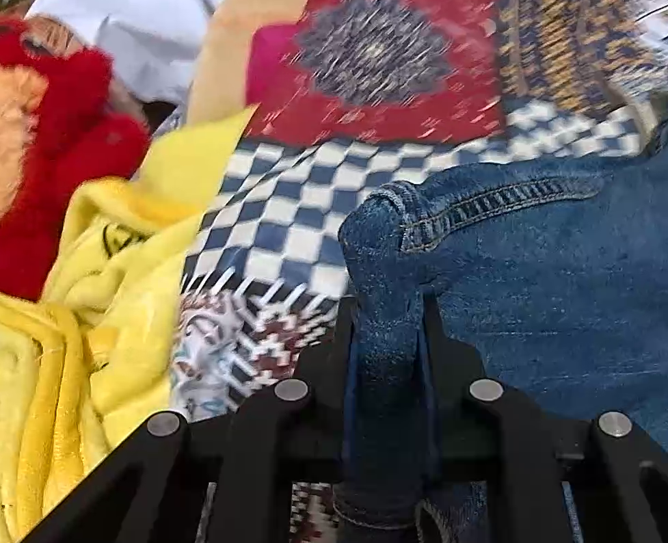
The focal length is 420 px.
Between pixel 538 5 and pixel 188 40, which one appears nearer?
pixel 538 5

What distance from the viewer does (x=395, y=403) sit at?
0.102 metres

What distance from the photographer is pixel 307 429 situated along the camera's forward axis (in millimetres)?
76

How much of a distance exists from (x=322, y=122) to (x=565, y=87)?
178 mm

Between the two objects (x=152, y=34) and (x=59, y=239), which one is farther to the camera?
(x=152, y=34)

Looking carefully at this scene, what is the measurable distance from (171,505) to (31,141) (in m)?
0.317

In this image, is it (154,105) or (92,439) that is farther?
(154,105)

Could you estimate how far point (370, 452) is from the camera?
0.102 meters

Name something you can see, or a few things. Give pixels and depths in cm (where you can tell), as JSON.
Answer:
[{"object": "yellow blanket", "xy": [81, 310], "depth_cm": 23.7}, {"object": "patchwork bedspread", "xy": [388, 64], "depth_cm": 27.5}, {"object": "blue denim jacket", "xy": [648, 283]}]

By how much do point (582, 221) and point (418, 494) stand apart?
106 mm

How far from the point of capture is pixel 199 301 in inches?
7.08

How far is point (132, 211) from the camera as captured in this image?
0.248 metres

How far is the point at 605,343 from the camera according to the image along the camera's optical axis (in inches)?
5.41

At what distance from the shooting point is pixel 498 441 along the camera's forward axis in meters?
0.066

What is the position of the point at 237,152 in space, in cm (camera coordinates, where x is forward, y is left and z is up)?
(23.9, 5.9, 6.9)

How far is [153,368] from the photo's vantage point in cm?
18.1

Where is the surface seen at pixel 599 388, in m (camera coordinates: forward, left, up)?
(0.134, -0.099, -0.049)
